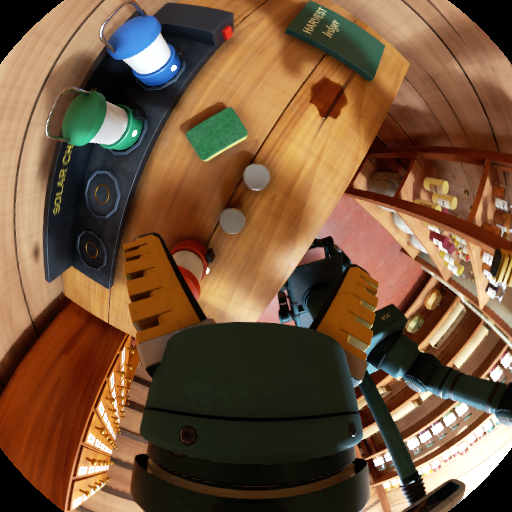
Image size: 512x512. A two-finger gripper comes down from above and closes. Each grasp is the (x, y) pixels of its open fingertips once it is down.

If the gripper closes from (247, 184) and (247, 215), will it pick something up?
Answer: No

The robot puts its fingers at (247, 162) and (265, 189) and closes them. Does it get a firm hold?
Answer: Yes

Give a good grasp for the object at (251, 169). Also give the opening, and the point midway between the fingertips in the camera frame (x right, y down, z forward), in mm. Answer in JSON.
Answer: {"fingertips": [[253, 194], [256, 159]], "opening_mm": 67, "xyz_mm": [-2, -146, 337]}

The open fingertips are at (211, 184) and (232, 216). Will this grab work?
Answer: No

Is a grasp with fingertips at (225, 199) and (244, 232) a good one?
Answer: Yes

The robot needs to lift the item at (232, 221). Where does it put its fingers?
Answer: [[215, 215], [249, 219]]

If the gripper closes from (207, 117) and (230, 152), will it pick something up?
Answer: Yes

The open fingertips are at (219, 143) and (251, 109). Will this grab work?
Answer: No

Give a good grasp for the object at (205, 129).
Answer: [[206, 117], [229, 154]]

